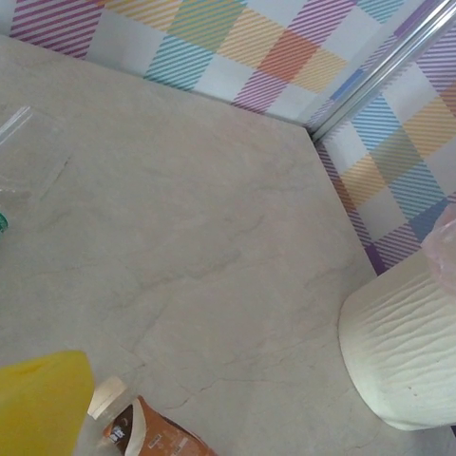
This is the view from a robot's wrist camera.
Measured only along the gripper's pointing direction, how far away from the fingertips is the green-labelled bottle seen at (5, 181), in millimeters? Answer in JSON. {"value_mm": 227}
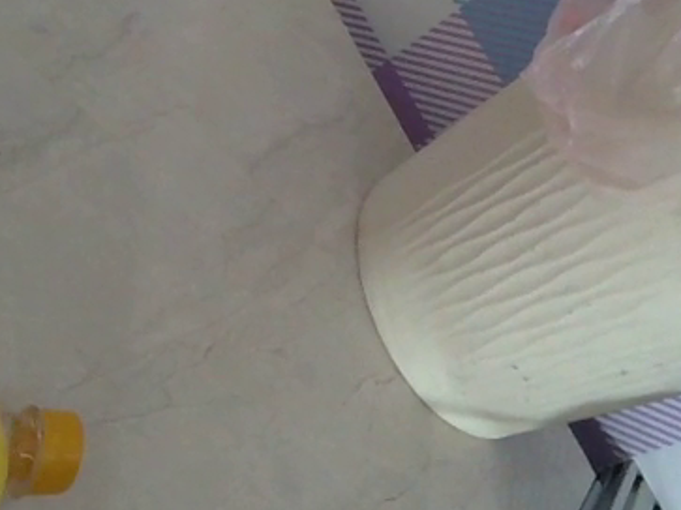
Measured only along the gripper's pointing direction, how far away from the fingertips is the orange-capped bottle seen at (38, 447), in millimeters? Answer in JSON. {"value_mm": 121}
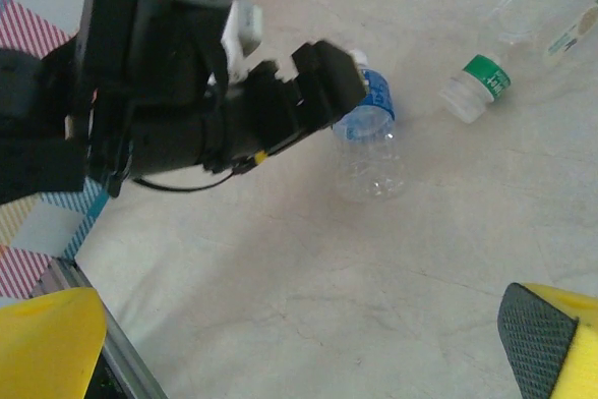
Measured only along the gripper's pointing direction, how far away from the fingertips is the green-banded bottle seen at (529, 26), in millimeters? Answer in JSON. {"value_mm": 264}
